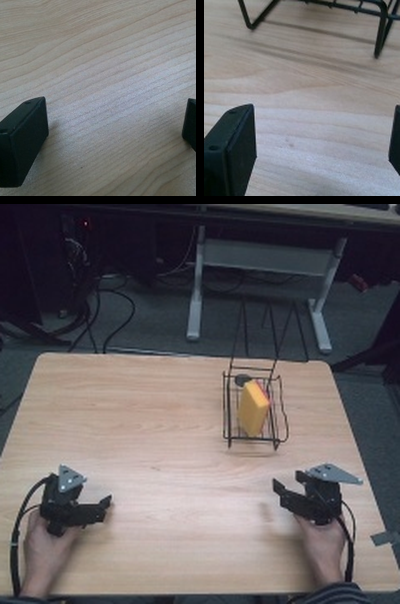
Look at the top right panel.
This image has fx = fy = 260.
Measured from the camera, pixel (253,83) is 18.6 cm away.
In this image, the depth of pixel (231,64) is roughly 20.1 cm.
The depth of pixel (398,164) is 9.4 cm.
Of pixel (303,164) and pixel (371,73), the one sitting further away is pixel (371,73).
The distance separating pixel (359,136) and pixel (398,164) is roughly 5.7 cm.
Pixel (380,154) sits 14.3 cm from the camera.
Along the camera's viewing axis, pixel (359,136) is 15.1 cm out.
